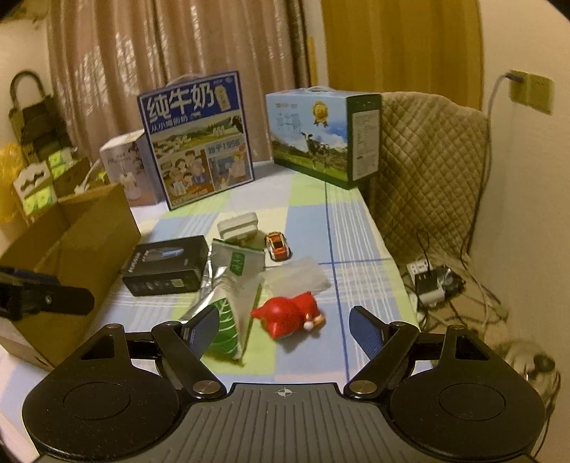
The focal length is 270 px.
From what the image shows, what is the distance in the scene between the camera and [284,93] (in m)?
0.587

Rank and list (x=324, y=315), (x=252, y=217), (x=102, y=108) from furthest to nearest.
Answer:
(x=102, y=108) > (x=252, y=217) > (x=324, y=315)

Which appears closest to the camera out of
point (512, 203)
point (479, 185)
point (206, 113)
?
point (206, 113)

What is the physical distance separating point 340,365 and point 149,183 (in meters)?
0.582

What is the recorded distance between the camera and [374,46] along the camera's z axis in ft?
1.763

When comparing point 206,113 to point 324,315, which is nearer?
point 324,315

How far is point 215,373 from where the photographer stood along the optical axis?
260 mm

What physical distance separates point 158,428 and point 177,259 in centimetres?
34.7

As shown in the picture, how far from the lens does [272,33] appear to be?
43.52 inches

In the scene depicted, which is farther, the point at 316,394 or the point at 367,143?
the point at 367,143

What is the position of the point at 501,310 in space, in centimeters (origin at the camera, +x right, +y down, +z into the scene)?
(63.7, 19.0, 57.9)

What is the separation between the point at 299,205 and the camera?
532 mm

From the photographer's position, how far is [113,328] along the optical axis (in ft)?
0.250

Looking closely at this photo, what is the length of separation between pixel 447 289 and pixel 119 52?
6.918 feet

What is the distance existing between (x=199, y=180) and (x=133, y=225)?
0.185 metres

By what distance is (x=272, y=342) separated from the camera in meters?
0.289

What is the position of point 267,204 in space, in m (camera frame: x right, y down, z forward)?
(-0.037, -0.086, 0.546)

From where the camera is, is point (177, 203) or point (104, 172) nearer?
point (177, 203)

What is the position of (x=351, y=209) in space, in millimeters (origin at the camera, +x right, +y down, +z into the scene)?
(127, -70, 496)

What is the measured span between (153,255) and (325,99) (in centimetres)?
43.3

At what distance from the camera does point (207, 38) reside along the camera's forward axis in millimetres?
1141

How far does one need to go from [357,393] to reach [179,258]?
0.355 meters

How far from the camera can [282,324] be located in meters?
0.270
